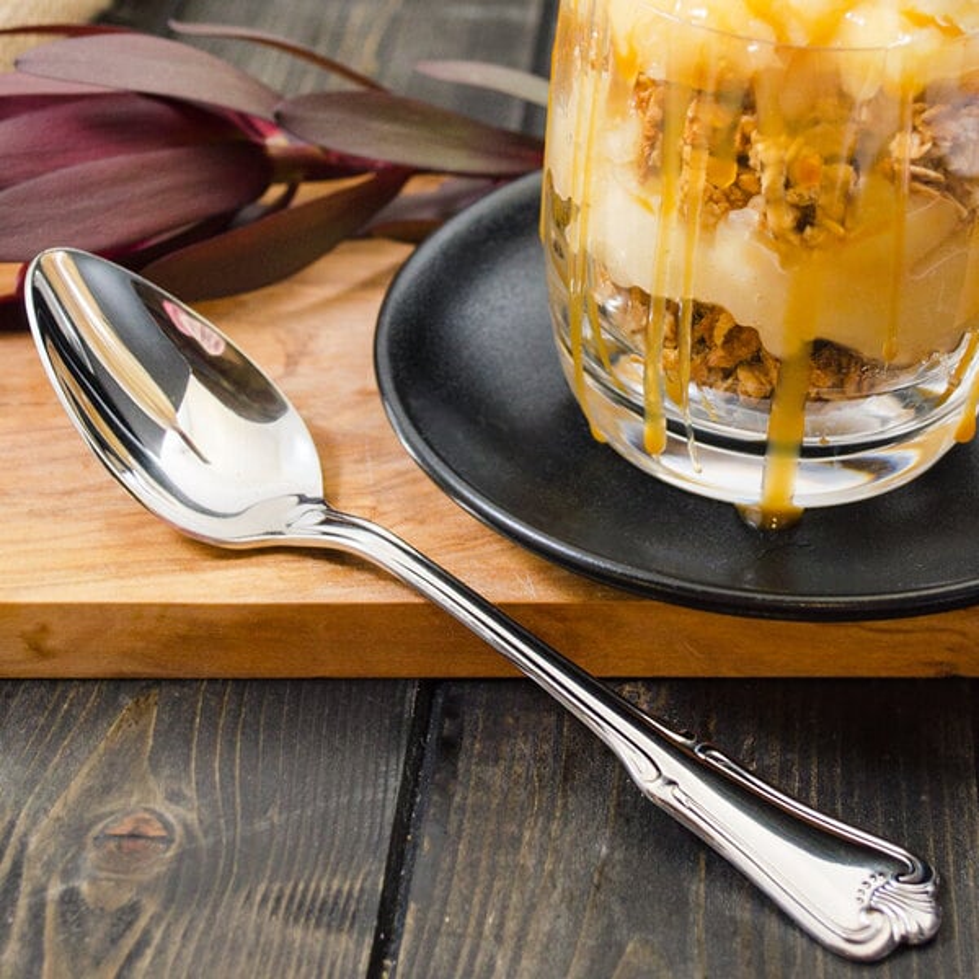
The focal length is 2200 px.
distance camera to the dessert spoon @ (273, 496): 36.8 centimeters
the spoon handle @ (687, 775) length: 11.1 centimeters
max dimension of the dessert spoon @ (273, 496): 18.4 centimeters
